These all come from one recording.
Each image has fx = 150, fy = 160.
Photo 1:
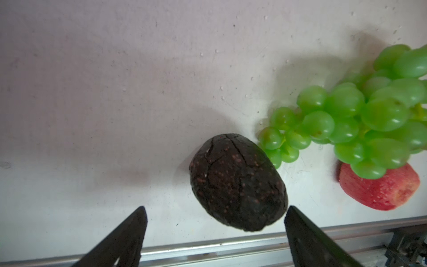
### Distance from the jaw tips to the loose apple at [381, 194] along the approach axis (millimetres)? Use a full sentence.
The remaining forward travel before the fingers are even with the loose apple at [381, 194] is 35 millimeters.

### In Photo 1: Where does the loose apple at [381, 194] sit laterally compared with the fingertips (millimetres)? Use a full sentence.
The lateral shift required before the jaws line up with the loose apple at [381, 194] is 154 millimeters to the right.

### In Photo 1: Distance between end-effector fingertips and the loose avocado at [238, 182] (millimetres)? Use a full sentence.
The Euclidean distance from the gripper fingertips to the loose avocado at [238, 182] is 31 millimeters.

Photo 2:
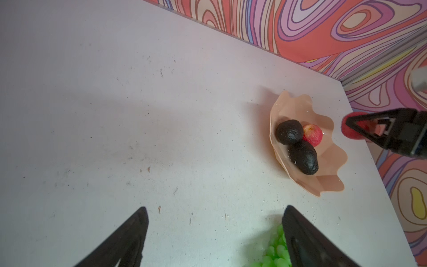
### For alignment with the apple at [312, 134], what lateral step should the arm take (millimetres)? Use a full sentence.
The TCP must translate sideways to align with the apple at [312, 134], by 257 millimeters to the right.

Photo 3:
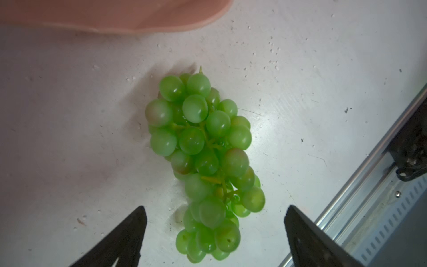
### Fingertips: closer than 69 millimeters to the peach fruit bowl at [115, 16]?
no

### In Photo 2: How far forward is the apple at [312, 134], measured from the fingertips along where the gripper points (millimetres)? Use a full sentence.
Only counting the approach direction, the apple at [312, 134] is forward of the fingertip plane by 274 millimeters.

